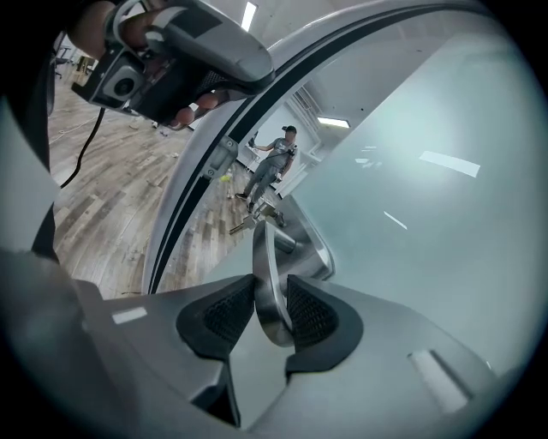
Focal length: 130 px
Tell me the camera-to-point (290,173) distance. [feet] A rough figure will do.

15

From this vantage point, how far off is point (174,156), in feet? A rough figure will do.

5

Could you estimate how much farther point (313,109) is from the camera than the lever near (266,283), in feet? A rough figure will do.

11

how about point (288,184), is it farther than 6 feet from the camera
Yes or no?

Yes.

